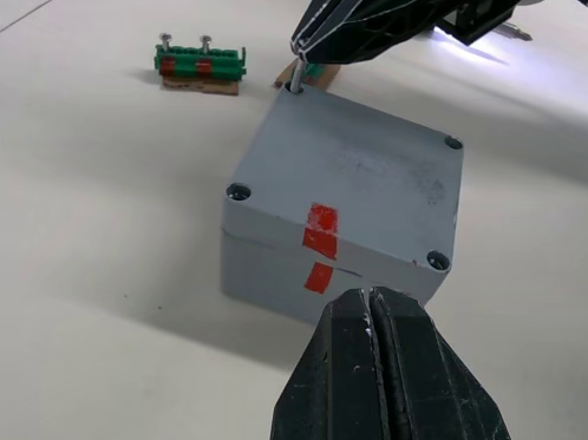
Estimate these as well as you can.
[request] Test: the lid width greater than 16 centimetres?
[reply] no
